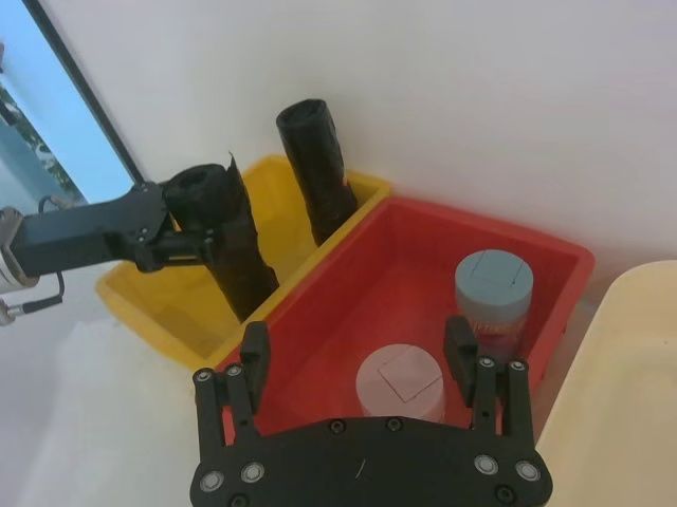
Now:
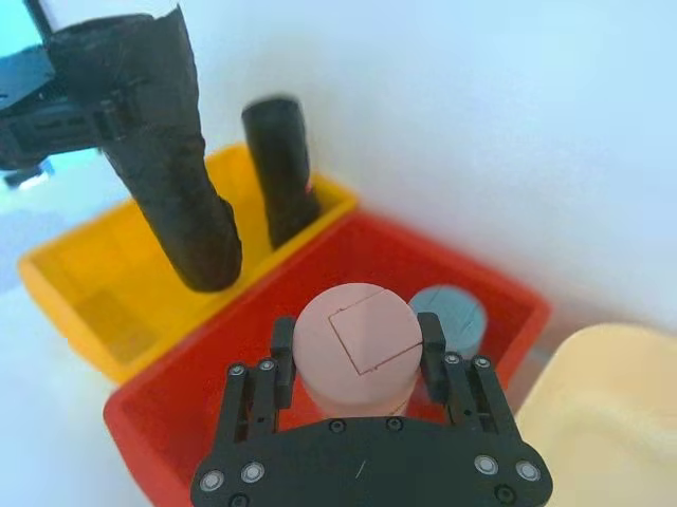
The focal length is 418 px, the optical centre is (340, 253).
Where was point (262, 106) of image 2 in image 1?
[294, 113]
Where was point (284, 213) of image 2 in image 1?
[324, 208]
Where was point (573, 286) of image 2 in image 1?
[616, 232]
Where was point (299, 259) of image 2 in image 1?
[346, 247]
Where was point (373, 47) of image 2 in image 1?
[387, 38]
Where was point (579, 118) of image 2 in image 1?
[594, 67]
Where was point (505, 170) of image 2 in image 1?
[530, 131]
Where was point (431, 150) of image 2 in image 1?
[455, 125]
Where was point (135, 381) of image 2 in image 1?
hidden
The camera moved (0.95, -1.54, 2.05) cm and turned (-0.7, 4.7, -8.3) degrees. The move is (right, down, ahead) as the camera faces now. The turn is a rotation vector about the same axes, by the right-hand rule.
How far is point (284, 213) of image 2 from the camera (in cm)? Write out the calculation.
Match in image 1: (324, 208)
Lens distortion: small
Without the rotation = (324, 208) rotated by (0.7, -4.7, 8.3) degrees = (297, 198)
Disparity in y = 198 − 213 = -15 px
Pixels from centre = 198 − 253 = -55 px
Depth = (focal length × move down − pixels from centre × move ahead) ÷ disparity = (418 × (-1.54) − (-55) × 2.05) ÷ (-15) = (-643.72 − (-112.75)) ÷ (-15) = -530.97 ÷ (-15) = 35.4 cm
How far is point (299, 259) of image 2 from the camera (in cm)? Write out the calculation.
Match in image 1: (346, 247)
Lens distortion: small
Without the rotation = (346, 247) rotated by (0.7, -4.7, 8.3) degrees = (313, 240)
Disparity in y = 240 − 259 = -19 px
Pixels from centre = 240 − 253 = -13 px
Depth = (focal length × move down − pixels from centre × move ahead) ÷ disparity = (418 × (-1.54) − (-13) × 2.05) ÷ (-19) = (-643.72 − (-26.65)) ÷ (-19) = -617.07 ÷ (-19) = 32.5 cm
